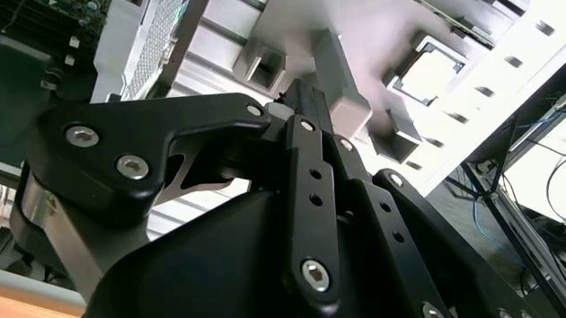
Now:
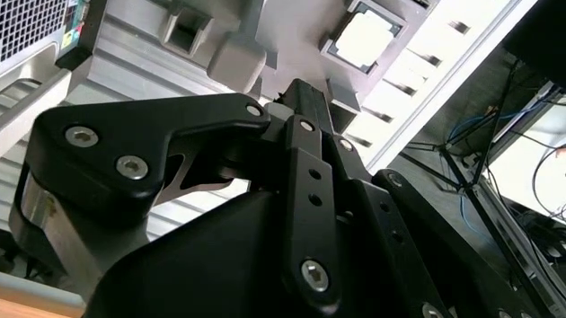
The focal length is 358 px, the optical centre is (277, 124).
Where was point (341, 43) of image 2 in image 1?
[406, 79]
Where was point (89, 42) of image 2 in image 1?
[169, 77]
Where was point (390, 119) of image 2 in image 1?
[441, 144]
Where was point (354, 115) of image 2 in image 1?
[416, 145]
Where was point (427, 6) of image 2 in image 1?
[492, 48]
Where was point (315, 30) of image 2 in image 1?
[382, 67]
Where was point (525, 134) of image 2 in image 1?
[539, 142]
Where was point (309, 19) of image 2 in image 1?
[377, 56]
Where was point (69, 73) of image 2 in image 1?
hidden
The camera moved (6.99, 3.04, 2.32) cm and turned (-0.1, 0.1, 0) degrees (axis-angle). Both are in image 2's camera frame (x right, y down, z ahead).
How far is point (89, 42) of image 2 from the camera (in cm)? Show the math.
In image 1: (169, 77)
Lens distortion: small
Without the rotation = (169, 77) rotated by (0.1, -0.1, 0) degrees = (168, 76)
Shift in x = 168 − 89 = 79 px
Pixels from centre = 168 − 277 = -109 px
Depth = (focal length × move right − pixels from centre × move ahead) ÷ shift = (358 × 6.99 − (-109) × 2.32) ÷ 79 = (2502.42 − (-252.88)) ÷ 79 = 2755.3 ÷ 79 = 34.9 cm
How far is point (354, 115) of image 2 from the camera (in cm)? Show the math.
In image 1: (416, 145)
Lens distortion: small
Without the rotation = (416, 145) rotated by (0.1, -0.1, 0) degrees = (415, 144)
Shift in x = 415 − 354 = 61 px
Pixels from centre = 415 − 277 = 138 px
Depth = (focal length × move right − pixels from centre × move ahead) ÷ shift = (358 × 6.99 − 138 × 2.32) ÷ 61 = (2502.42 − 320.16) ÷ 61 = 2182.26 ÷ 61 = 35.8 cm
